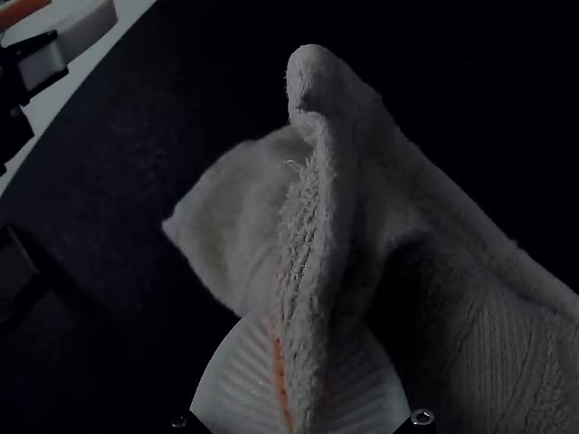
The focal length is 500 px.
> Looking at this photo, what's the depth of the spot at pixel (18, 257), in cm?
36.9
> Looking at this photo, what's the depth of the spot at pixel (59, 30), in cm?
16.4
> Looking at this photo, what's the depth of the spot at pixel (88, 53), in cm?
45.4
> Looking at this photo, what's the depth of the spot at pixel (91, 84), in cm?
41.9
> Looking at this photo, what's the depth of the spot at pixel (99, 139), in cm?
37.3
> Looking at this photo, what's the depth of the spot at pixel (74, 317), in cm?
30.9
